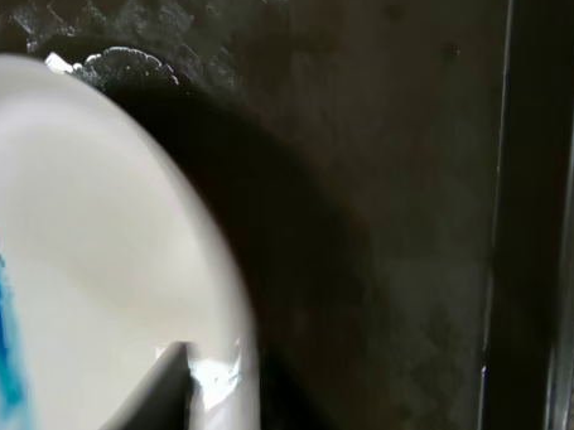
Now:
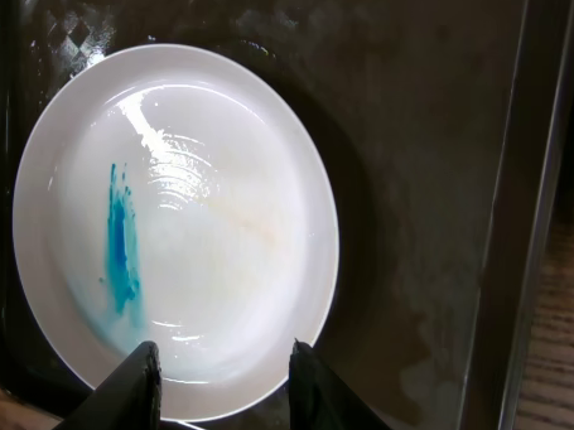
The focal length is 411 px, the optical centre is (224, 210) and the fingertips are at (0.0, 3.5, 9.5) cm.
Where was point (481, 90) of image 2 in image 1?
[459, 93]
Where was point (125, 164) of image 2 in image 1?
out of view
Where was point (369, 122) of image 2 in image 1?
[306, 151]
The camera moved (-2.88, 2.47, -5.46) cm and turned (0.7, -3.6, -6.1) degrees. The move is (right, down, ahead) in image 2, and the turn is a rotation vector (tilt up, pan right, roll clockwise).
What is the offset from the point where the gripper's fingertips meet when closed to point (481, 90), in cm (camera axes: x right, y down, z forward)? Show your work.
Same point in image 1: (459, 93)
Lens distortion: small
Corrected for the turn = (459, 93) rotated by (-0.7, 3.6, 6.1) degrees = (505, 122)
Shift in y = 122 - 90 = 32 px
Pixels from centre = 122 - 210 = -88 px
Depth = (focal length × move down - pixels from centre × move ahead) / shift = (411 × 2.47 - (-88) × (-5.46)) / 32 = (1015.17 - 480.48) / 32 = 534.69 / 32 = 16.7 cm
Right of the camera = (x - centre x) × depth / focal length = (481 - 224) × 16.7 / 411 = 10.4 cm
Down from the camera = (y - centre y) × depth / focal length = (90 - 210) × 16.7 / 411 = -4.9 cm
Offset = (right, down, depth) - fingertips = (10.4, -4.9, 16.7) - (0.0, 3.5, 9.5) = (10.4, -8.4, 7.2) cm
Is that point where the fingertips would close? no
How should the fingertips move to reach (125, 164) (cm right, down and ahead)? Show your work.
Same point in image 1: out of view, so can't triangulate
Estimated depth ≈ 22.7 cm
Right of the camera = (x - centre x) × depth / focal length = (125 - 224) × 22.7 / 411 = -5.5 cm
Down from the camera = (y - centre y) × depth / focal length = (164 - 210) × 22.7 / 411 = -2.5 cm
Offset = (right, down, depth) - fingertips = (-5.5, -2.5, 22.7) - (0.0, 3.5, 9.5) = (-5.5, -6.0, 13.2) cm
Is that point where the fingertips would close? no
